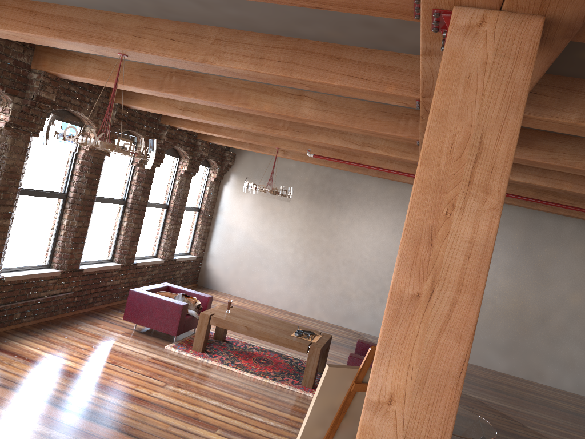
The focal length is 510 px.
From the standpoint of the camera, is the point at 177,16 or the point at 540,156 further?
the point at 540,156

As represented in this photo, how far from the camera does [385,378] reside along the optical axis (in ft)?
5.52

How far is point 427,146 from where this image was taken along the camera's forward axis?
1703 millimetres

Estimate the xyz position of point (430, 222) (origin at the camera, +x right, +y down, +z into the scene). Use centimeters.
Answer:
(46, 9, 168)

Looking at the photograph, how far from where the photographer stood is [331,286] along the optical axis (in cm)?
1084

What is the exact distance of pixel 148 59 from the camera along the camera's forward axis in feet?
12.6

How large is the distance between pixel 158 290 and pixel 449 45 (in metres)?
6.80

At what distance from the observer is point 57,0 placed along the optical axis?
3.78m

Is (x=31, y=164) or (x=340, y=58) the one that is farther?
(x=31, y=164)

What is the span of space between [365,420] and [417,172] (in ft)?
2.78

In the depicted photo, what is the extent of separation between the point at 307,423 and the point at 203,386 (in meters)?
3.66

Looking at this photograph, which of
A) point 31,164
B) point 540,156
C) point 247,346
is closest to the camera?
point 540,156

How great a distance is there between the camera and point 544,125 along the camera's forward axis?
3134mm

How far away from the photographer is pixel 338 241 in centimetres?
1087

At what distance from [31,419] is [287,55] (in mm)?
3728

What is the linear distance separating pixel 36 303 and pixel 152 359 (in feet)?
5.75

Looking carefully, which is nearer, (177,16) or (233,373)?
(177,16)

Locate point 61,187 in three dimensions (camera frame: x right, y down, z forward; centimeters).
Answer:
(-316, -12, 691)

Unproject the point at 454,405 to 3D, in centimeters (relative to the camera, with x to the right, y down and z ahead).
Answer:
(52, 67, 163)

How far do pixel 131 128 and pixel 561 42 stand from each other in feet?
22.6

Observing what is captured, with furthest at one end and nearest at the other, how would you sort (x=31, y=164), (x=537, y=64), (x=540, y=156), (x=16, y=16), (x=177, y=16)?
(x=31, y=164) → (x=540, y=156) → (x=16, y=16) → (x=177, y=16) → (x=537, y=64)

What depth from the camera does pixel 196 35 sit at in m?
3.57

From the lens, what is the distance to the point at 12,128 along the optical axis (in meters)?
5.67
